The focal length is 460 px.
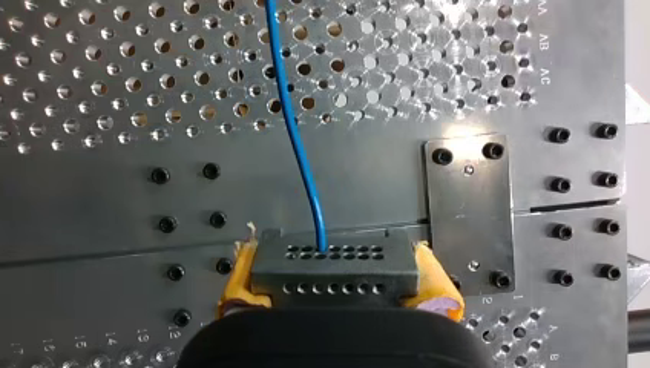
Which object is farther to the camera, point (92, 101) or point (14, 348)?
point (14, 348)

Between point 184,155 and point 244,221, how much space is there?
2.10 inches

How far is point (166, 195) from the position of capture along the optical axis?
0.281 m

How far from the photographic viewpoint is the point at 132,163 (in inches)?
10.92

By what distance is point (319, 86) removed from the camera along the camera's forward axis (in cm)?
27.4

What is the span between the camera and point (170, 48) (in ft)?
0.881

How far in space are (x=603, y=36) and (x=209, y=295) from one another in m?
0.285

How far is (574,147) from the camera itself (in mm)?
284

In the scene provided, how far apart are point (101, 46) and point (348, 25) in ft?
0.469

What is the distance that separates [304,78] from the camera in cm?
27.3

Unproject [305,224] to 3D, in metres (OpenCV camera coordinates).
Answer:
(-0.013, 0.017, 0.286)

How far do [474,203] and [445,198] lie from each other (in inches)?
0.71

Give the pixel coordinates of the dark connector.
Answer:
(334, 266)

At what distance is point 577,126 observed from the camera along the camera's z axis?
0.282 m

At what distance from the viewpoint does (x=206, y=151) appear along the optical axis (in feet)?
0.911

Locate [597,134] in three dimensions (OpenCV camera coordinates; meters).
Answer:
(0.164, -0.038, 0.283)
